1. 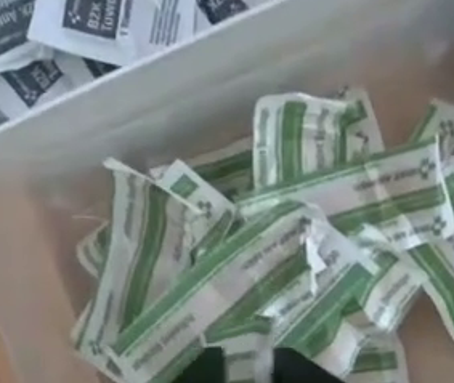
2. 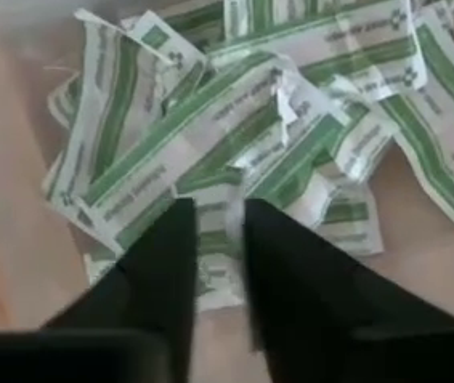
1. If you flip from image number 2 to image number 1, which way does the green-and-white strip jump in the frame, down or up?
Down
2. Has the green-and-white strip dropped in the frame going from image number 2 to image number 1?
Yes
